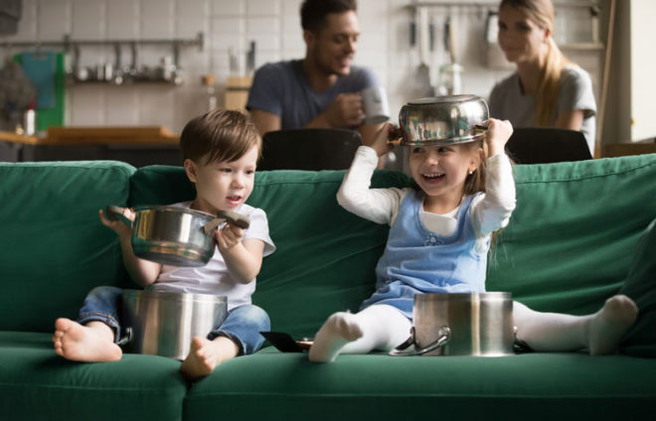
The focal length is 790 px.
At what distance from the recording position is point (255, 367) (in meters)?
1.46

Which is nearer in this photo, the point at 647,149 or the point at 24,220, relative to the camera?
the point at 24,220

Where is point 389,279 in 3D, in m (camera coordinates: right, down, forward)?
(0.15, 0.17, 1.91)

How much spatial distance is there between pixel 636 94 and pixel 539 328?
3481 mm

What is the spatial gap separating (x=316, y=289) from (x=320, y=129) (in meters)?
0.72

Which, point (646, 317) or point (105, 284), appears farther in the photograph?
point (105, 284)

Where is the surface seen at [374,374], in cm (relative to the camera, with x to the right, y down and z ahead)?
(8, 29, 140)

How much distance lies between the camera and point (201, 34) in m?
5.29

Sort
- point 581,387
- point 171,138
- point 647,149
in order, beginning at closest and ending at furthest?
point 581,387 → point 647,149 → point 171,138

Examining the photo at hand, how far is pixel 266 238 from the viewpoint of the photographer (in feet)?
6.52

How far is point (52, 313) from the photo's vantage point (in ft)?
6.82

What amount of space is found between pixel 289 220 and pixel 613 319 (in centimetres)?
90

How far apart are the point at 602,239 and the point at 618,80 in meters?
3.45

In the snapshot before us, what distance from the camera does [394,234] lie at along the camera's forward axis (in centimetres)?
195

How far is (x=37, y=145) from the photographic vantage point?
4.59 m

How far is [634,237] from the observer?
187 centimetres

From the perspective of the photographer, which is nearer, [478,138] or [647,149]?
[478,138]

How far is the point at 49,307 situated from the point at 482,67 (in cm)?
379

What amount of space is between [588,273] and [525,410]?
0.65 meters

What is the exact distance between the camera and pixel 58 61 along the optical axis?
17.7ft

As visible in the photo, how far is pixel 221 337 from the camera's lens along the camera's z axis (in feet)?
5.56

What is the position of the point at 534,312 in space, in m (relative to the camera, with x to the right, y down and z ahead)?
(0.45, 0.22, 1.72)

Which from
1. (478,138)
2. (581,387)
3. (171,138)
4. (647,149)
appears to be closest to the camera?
(581,387)
